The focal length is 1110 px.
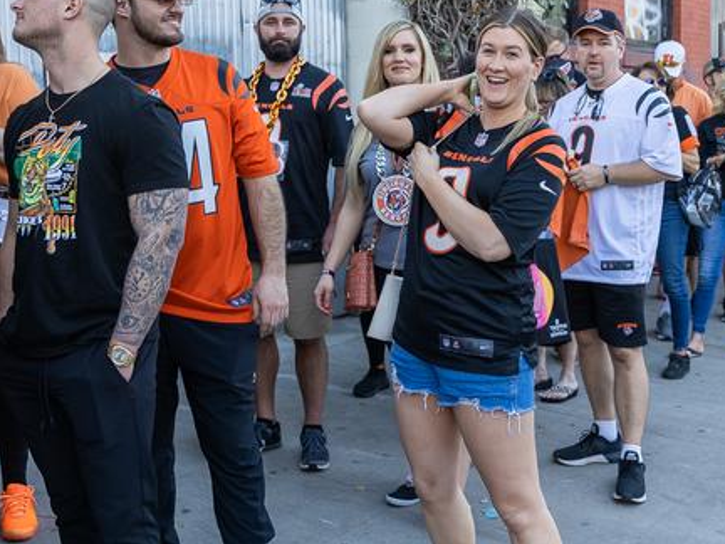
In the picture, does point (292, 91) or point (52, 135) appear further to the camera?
point (292, 91)

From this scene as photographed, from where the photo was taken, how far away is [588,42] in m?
5.10

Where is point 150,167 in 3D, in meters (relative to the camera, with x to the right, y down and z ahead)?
(-0.53, -0.26, 2.77)

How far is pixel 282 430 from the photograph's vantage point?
566cm

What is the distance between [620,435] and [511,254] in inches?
93.6

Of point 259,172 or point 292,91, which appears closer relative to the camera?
point 259,172

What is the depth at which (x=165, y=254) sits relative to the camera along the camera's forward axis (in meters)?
2.81

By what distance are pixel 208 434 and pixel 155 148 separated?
104 cm

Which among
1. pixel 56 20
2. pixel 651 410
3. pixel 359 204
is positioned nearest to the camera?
pixel 56 20

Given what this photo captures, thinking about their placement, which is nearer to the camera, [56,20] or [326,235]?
[56,20]

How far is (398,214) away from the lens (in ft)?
15.1

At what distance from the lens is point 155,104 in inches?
111

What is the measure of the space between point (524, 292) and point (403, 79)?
180cm

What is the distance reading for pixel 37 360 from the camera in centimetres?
289

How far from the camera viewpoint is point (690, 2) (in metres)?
12.9

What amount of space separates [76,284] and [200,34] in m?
4.31

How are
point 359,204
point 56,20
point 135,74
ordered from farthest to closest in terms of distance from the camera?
1. point 359,204
2. point 135,74
3. point 56,20

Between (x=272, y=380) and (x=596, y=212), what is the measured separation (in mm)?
1680

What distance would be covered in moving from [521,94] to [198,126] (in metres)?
0.99

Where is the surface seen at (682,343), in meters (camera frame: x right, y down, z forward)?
(1.97, 0.44, 6.87)

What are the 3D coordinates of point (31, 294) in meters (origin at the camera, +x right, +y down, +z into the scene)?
(-0.84, 0.05, 2.86)

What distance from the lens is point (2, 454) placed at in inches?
171

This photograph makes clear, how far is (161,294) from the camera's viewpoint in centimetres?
286
